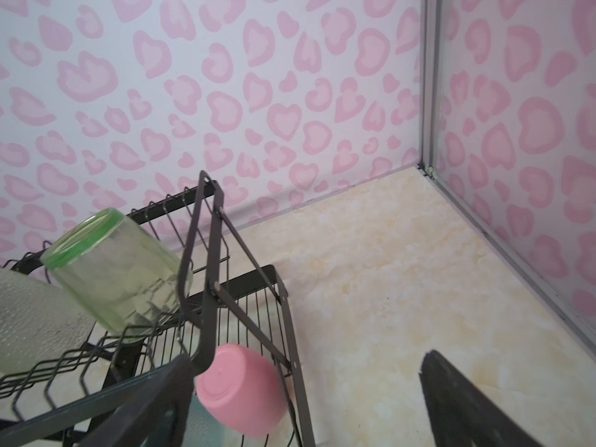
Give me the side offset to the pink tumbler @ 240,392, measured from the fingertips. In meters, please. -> 0.062 m to the left
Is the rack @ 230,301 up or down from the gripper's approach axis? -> down
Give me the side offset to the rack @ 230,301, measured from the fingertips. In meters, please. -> 0.060 m to the left
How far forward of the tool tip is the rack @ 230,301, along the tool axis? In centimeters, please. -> 10.1 cm
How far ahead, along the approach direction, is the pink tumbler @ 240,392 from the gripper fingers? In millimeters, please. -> 92 mm
